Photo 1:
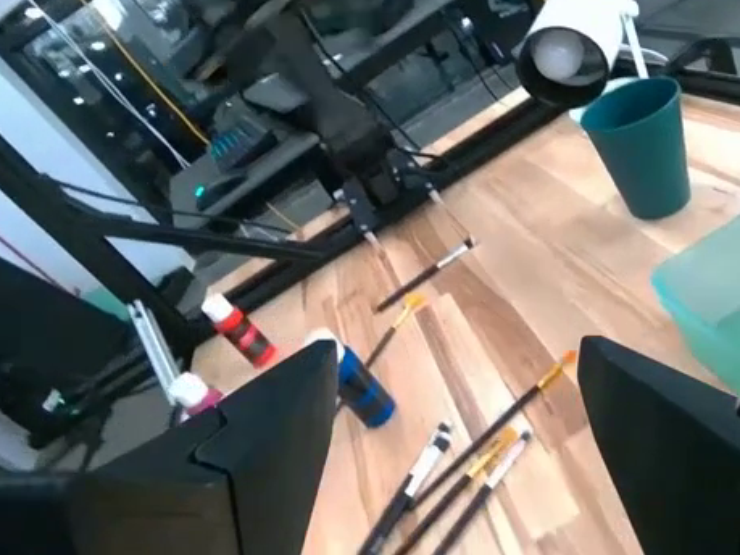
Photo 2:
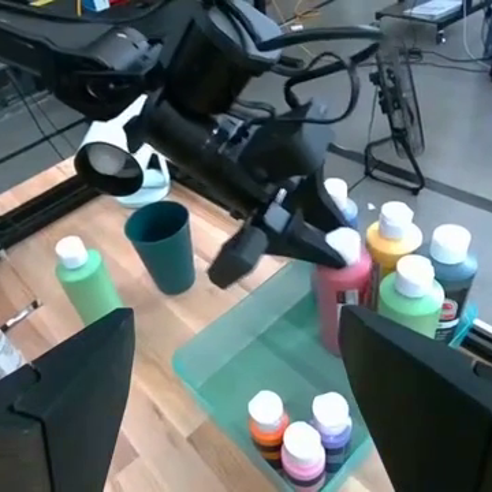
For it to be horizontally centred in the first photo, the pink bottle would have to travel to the right.
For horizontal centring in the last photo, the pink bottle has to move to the left.
